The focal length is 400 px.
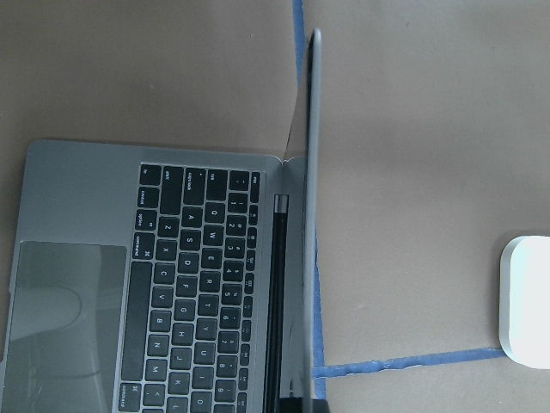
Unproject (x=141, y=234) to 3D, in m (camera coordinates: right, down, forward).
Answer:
(-0.113, 0.022, 0.337)

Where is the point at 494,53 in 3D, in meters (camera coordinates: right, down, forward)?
(0.222, -0.157, 0.403)

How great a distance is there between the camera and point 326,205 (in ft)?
1.196

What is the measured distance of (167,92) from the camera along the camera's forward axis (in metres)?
0.356

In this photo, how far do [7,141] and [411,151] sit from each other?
0.357 meters

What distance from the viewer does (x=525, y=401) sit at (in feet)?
1.217

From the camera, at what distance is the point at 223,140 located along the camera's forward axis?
0.358 m

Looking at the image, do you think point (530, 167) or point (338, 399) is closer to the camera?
point (338, 399)

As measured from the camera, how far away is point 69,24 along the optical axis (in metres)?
0.351

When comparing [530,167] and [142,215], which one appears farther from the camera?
[530,167]

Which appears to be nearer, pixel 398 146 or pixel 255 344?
pixel 255 344

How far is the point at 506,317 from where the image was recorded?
36.8cm

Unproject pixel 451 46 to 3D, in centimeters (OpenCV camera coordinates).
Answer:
(17.6, -16.2, 39.8)

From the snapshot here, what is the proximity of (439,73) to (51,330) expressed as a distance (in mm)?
419

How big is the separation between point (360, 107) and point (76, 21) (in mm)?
267

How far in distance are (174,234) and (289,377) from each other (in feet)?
0.653

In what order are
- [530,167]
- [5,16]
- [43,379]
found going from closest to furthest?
1. [43,379]
2. [5,16]
3. [530,167]

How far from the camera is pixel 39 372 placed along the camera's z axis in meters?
0.318

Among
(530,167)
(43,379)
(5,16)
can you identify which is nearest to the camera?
(43,379)

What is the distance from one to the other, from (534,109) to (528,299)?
0.189m

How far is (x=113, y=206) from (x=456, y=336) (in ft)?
1.077

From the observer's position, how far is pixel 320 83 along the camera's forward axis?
14.81 inches

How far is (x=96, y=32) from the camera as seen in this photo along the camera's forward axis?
0.353 meters
